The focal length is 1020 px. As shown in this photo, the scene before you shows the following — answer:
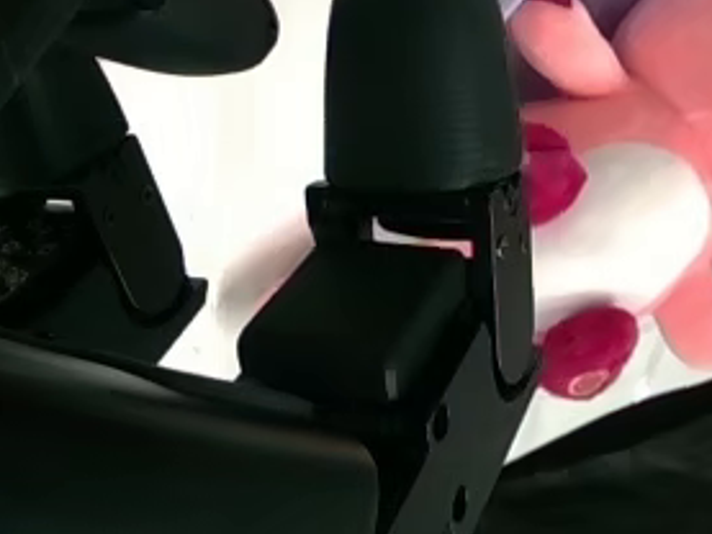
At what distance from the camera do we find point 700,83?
0.999ft

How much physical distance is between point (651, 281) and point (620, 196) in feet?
0.12

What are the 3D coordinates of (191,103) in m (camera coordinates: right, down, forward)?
(-0.049, -0.049, 0.304)

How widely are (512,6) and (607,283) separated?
0.306ft

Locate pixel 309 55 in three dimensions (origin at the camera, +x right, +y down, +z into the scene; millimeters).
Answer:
(-14, -66, 312)

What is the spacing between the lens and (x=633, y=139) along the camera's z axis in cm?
31.1

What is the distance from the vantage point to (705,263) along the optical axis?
34.1cm

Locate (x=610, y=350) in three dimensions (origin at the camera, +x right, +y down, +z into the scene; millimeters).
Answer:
(80, 26, 317)

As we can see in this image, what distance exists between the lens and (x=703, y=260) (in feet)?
1.10

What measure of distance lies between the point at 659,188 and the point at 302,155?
118mm

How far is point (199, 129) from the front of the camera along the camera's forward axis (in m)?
0.31

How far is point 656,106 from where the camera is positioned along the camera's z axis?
31.2 centimetres

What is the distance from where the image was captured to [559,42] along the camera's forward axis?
297 millimetres

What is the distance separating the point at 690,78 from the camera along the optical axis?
30.6 cm

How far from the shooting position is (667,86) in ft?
1.02
